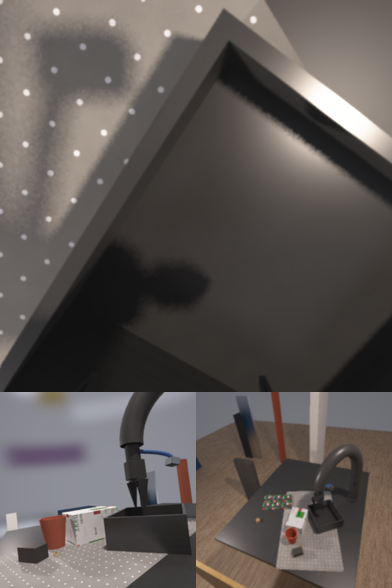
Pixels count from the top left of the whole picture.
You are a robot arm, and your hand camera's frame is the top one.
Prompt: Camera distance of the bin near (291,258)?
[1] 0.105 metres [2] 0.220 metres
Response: [2]

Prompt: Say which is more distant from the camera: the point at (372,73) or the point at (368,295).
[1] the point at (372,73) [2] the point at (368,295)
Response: [2]

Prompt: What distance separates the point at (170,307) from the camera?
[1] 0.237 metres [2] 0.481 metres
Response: [1]

